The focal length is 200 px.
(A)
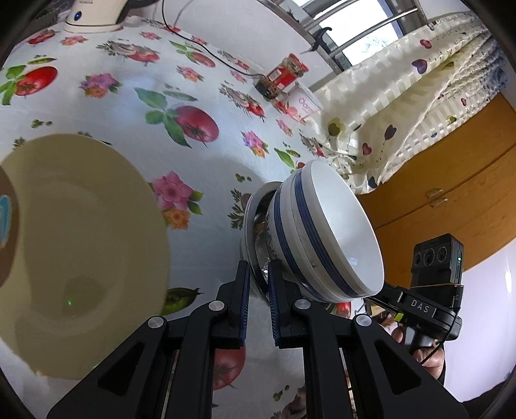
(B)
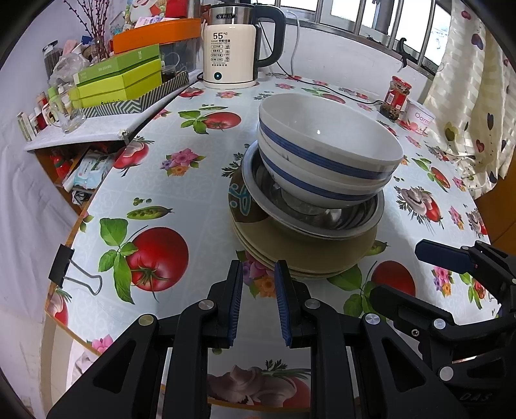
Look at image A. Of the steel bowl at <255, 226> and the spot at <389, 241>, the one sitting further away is the spot at <389, 241>.
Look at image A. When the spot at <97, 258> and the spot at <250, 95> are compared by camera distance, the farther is the spot at <250, 95>.
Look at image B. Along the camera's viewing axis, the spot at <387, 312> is 8.7 centimeters out.
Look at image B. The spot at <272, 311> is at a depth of 15.1 centimeters.
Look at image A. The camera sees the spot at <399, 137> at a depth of 50.1 centimeters.
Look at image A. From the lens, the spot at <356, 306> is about 32.4 centimeters away.
